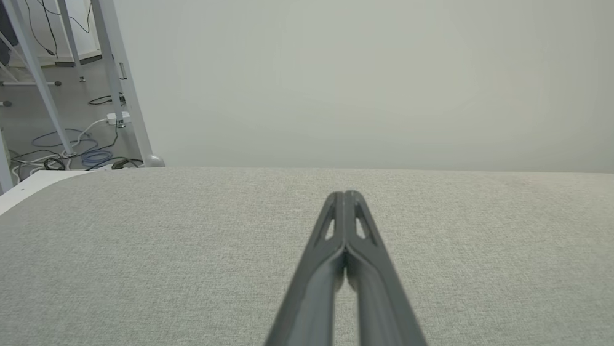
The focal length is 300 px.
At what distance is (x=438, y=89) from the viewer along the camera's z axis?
605 mm

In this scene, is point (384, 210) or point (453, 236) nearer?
point (453, 236)

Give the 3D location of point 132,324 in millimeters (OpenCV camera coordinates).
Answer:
(-135, 118, 239)

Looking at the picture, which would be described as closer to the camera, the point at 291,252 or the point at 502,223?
the point at 291,252

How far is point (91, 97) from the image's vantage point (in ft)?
6.239

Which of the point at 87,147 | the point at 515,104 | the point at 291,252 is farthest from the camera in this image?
the point at 87,147

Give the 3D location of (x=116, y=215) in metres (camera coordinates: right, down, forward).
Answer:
(-0.219, 0.049, 0.363)

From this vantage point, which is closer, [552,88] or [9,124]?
[552,88]

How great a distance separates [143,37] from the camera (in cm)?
61.7

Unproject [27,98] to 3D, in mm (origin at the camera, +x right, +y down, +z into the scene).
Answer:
(-1719, -462, 1947)

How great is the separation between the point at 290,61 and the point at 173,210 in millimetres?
382

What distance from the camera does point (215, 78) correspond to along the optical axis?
642 millimetres

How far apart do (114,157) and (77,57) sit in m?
1.630

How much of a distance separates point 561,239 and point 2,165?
1376mm

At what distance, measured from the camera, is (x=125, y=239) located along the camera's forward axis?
12.71 inches

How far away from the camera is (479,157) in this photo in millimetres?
671

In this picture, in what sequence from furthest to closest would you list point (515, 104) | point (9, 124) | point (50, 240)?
point (9, 124)
point (515, 104)
point (50, 240)

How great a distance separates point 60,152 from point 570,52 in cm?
175.2

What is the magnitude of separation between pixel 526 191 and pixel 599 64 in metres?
0.389

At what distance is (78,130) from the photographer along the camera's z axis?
59.42 inches

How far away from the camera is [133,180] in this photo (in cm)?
43.8

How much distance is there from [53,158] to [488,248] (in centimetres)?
143.6

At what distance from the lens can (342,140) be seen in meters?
0.684
